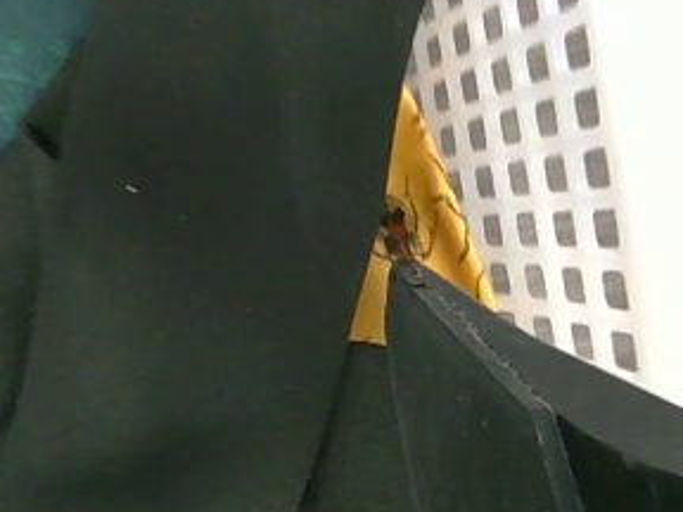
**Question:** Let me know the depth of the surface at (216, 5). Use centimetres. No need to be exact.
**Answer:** 17

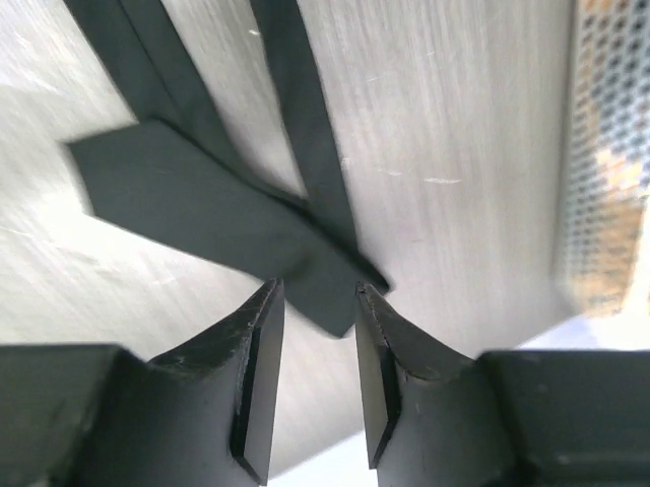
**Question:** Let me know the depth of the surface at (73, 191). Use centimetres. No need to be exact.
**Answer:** 22

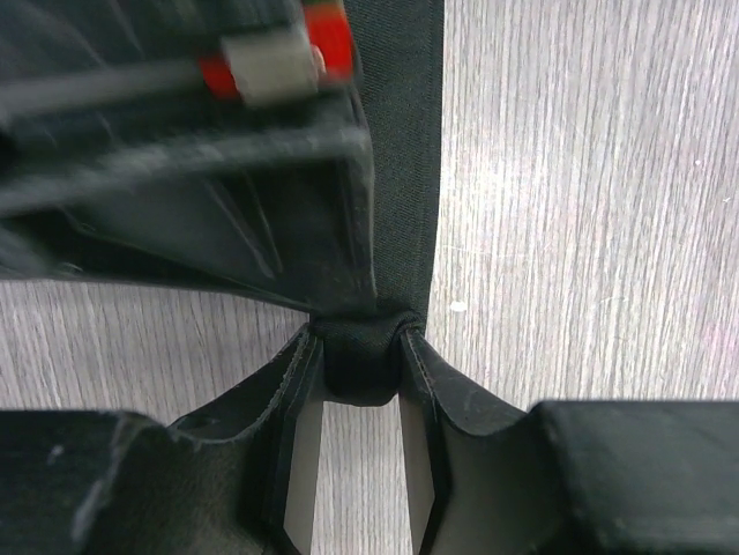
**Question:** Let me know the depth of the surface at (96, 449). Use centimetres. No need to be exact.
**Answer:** 3

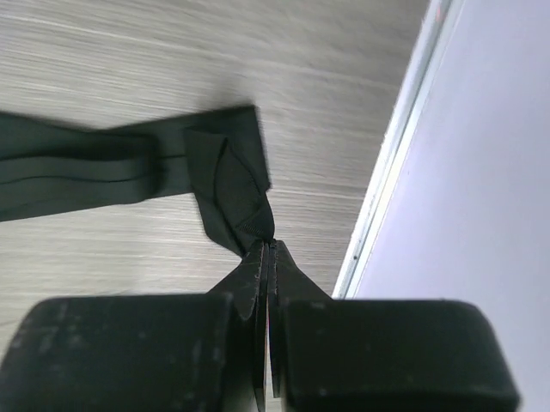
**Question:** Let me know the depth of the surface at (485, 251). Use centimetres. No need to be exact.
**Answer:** 22

